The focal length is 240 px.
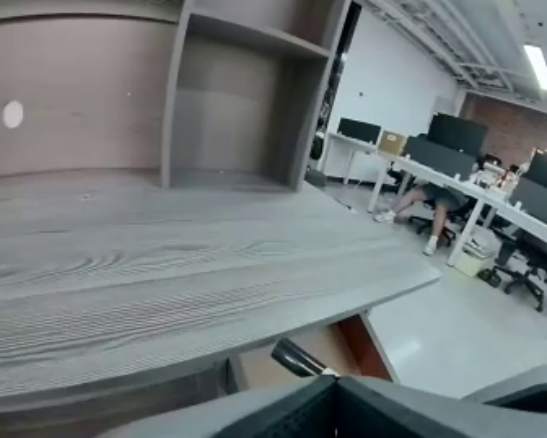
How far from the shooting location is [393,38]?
11.774 feet

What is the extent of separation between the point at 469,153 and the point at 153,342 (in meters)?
3.103

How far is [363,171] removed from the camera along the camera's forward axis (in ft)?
13.375

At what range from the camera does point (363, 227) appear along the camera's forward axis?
41.4 centimetres

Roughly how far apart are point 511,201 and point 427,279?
2.582m

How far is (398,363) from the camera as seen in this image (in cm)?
116.3

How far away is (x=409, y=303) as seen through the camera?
1.674m

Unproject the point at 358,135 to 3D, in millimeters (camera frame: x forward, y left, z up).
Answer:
(3413, -1201, 1256)

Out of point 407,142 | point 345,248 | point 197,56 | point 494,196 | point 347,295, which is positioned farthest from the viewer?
point 407,142

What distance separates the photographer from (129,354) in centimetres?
14.4

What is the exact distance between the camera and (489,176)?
2.060m

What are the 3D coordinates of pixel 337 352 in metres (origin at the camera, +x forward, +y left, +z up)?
(0.328, -0.091, -0.204)

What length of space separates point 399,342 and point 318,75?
1561 millimetres

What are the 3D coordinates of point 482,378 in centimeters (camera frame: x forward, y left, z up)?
(100.4, -132.6, -104.4)

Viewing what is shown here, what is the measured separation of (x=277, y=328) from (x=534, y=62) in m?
5.372

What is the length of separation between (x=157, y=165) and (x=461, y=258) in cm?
303.4

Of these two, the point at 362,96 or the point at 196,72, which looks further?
the point at 362,96

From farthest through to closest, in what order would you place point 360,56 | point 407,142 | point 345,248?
point 360,56, point 407,142, point 345,248

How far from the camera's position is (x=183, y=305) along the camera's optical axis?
19.2cm

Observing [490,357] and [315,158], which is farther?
[315,158]

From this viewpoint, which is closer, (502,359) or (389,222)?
(502,359)

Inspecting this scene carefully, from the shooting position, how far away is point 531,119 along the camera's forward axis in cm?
339.7

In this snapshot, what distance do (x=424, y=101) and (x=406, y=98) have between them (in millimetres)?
595
